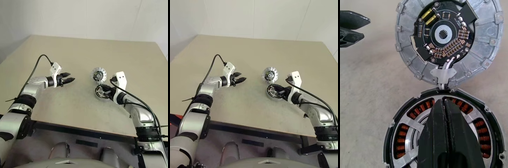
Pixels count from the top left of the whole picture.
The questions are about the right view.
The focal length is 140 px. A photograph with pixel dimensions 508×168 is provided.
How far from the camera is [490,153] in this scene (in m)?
0.09

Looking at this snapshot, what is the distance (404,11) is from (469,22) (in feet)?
0.17

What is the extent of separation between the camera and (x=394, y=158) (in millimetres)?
107

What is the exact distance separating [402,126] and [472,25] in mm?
98

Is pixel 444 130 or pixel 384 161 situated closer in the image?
pixel 444 130

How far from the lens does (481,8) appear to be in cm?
9.3

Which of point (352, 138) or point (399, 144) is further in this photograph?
point (352, 138)

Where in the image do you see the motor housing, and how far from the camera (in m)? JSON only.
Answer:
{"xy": [402, 135], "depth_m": 0.115}

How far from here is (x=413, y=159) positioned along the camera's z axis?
10.2cm

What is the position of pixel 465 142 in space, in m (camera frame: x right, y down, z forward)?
(0.019, 0.026, 0.062)

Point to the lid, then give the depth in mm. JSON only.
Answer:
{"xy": [407, 46], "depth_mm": 119}

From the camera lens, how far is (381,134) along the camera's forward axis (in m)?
0.15

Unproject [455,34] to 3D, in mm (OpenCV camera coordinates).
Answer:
(25, -38, 104)

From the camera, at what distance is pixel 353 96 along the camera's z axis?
0.21 m

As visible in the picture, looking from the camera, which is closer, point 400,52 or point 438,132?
point 438,132

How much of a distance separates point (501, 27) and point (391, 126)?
4.52 inches

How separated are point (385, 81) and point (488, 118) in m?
0.15

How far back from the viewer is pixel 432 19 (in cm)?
10.6

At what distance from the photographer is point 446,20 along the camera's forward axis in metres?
0.10
